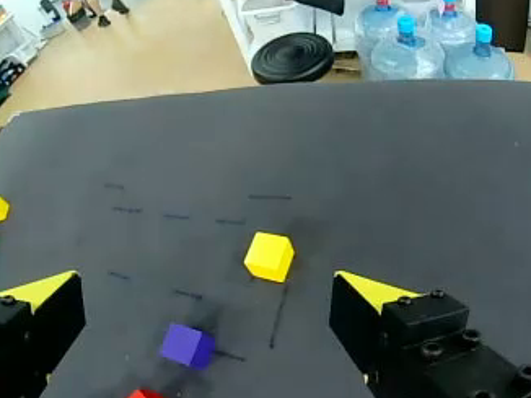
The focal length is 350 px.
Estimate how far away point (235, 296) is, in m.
0.29
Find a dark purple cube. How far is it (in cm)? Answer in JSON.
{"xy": [188, 346], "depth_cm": 24.0}
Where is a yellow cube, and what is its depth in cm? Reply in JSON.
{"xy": [271, 253], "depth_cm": 27.4}
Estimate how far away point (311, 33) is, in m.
1.24
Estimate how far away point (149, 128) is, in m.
0.52
